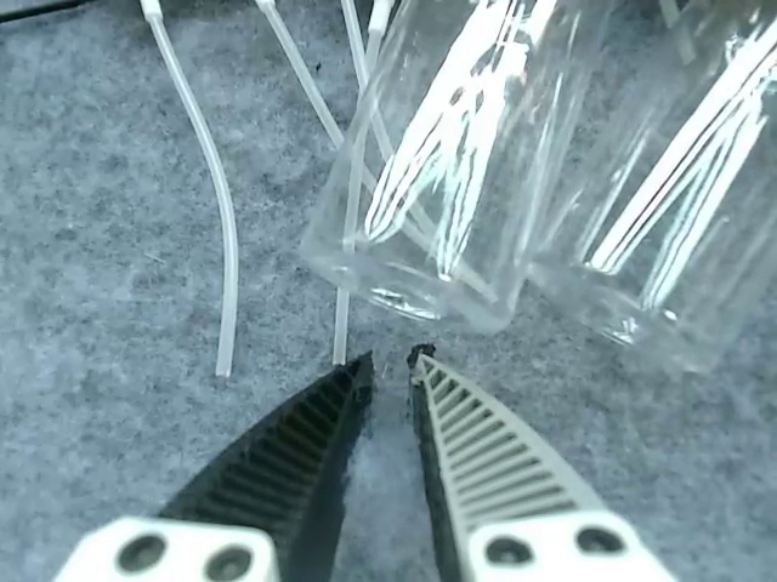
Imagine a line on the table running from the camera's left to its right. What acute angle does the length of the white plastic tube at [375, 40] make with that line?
79 deg
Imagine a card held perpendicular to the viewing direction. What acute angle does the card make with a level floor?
6 deg
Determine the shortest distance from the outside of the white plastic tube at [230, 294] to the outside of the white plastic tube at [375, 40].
0.04 m
